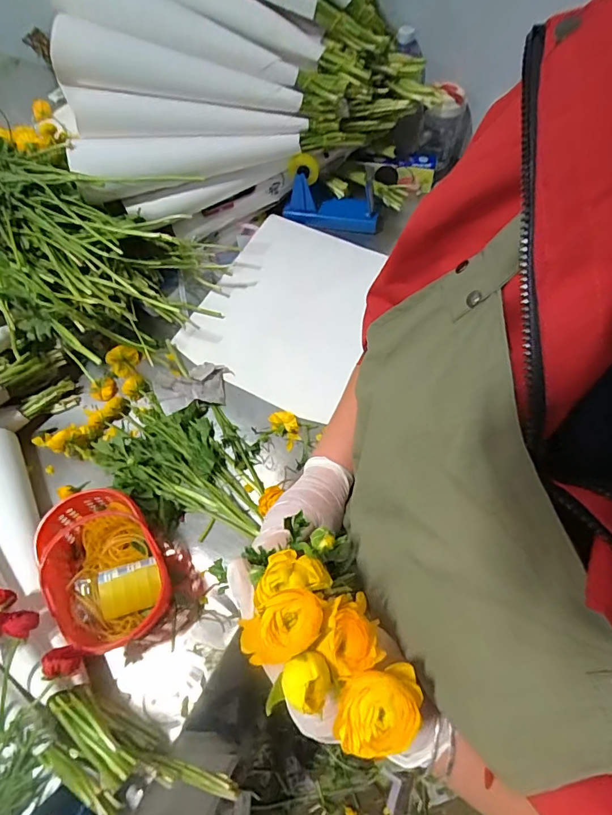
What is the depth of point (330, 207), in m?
0.862
